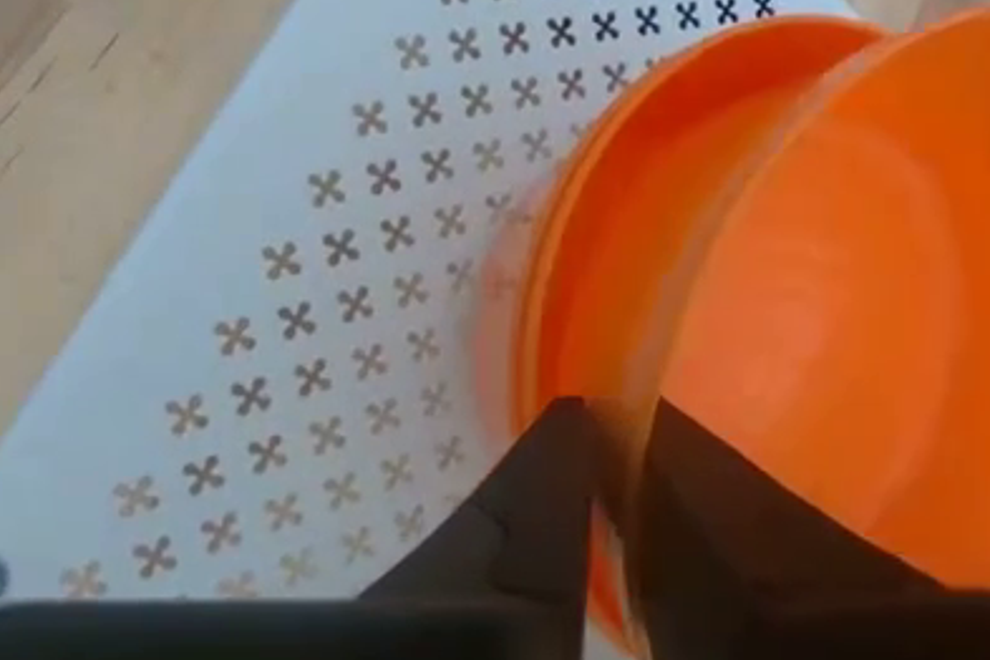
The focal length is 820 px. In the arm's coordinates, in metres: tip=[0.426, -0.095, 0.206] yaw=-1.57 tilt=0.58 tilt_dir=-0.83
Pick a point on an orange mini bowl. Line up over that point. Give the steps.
Orange mini bowl: at (958, 348)
Where the gripper would land: (453, 384)
Gap right in the picture ≈ 0.082 m
Gap up in the picture ≈ 0.008 m
Picture right, in the arm's axes = (cos(yaw), sin(yaw)) = (cos(-1.57), sin(-1.57)) = (0.001, -1.000)
Picture up, in the arm's axes = (-sin(yaw), cos(yaw)) = (1.000, 0.001)
Move = gap right * picture right + gap up * picture up = 0.082 * (0.001, -1.000) + 0.008 * (1.000, 0.001) = (0.008, -0.082) m
Goal = tip + move = (0.426, -0.095) + (0.008, -0.082) = (0.434, -0.177) m
Length of the move = sqrt(0.008^2 + (-0.082)^2) = 0.082 m
Lined up before moving (within 0.02 m)? 0.082 >= 0.02, so no
